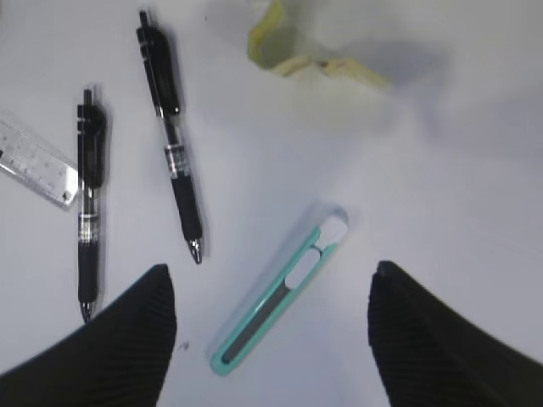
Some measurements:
(1) What is the two-direction offset between the gripper axis and the teal knife at (284, 297) (m)? Just the number. Count left and down as positive.
Solution: (-0.011, 0.090)
(2) In the approach direction, what's the distance between the fingertips and the teal knife at (284, 297) (m)? Just the number.
Solution: 0.100
